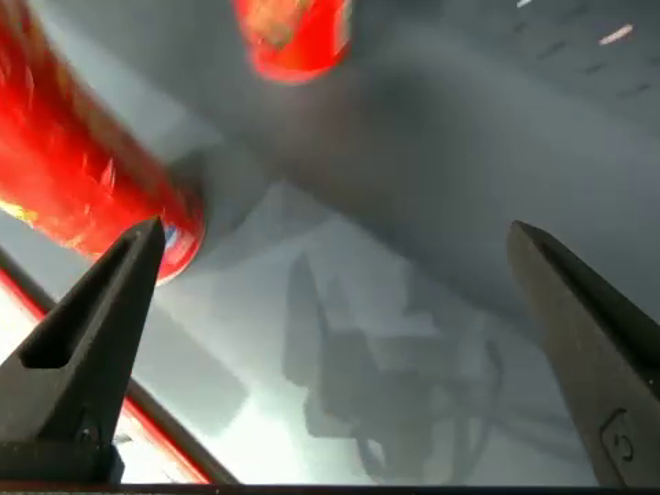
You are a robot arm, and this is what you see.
> What distance separates the spot at pixel column 343, row 289 from the camera? Use mm. No need to be exact. Digits only.
249
> If I'm looking through this camera, how far away is the spot at pixel column 171, row 164? Use mm. No need to be exact. Digits only.
278
> Estimate the distance from the camera to the spot at pixel column 455, row 127. Use mm. No need to be exact. Digits only.
288
> How far from the camera would you say the spot at pixel column 238, row 140 is? Use mm. No need to be exact. Digits only.
284
> Length of the straight line joining the spot at pixel column 343, row 289 and the spot at pixel column 238, row 140? Use mm. No need to be exact. Digits only.
118
